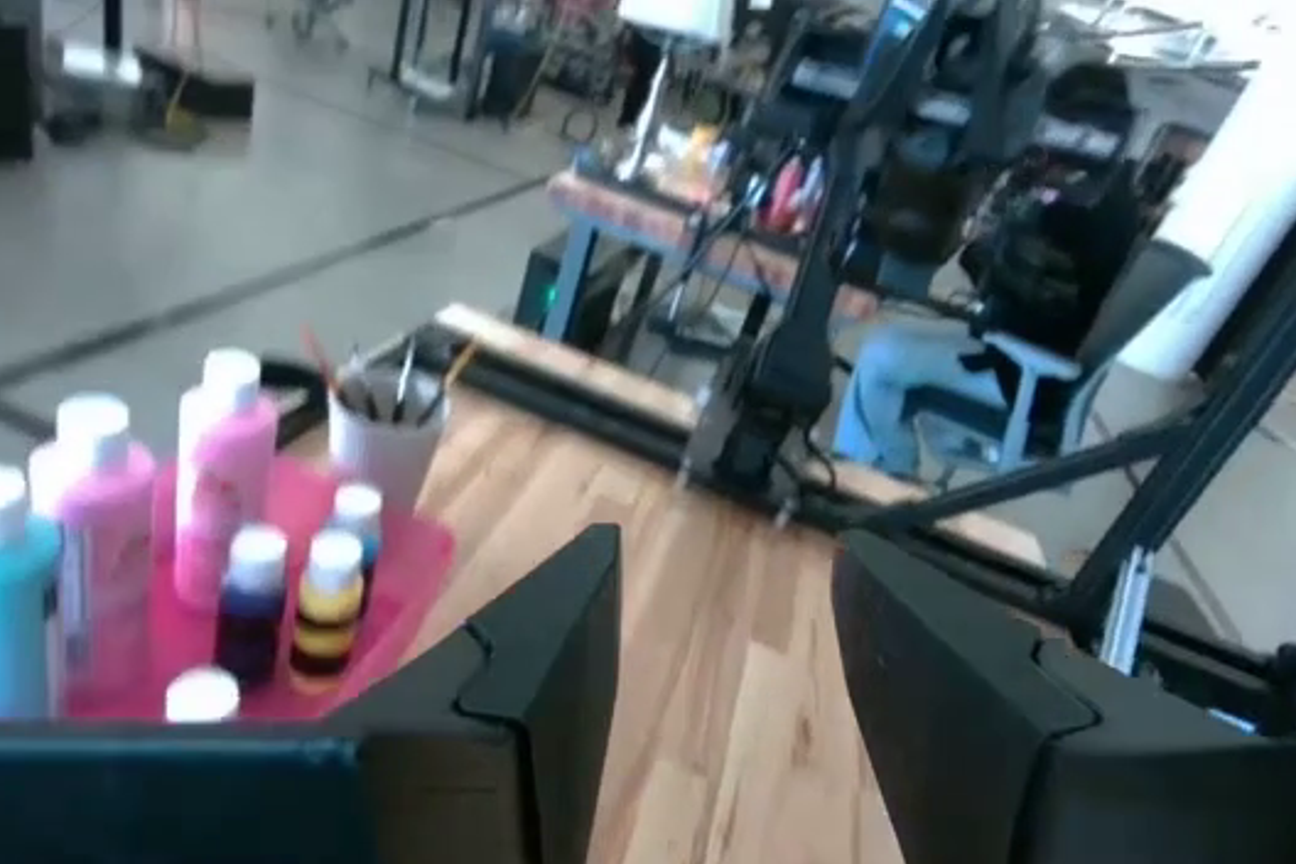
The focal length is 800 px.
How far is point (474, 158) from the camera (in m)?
5.153
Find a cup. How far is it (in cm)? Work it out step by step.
Pixel: (384, 452)
Endpoints: (329, 413), (433, 452)
Size in the image = sqrt((433 - 329)^2 + (452 - 413)^2) = 111 px
True size: about 7.3 cm
Depth = focal length * true size / size in the image = 800 * 7.3 / 111 = 52.6 cm
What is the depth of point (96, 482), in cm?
36.2
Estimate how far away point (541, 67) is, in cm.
599.7
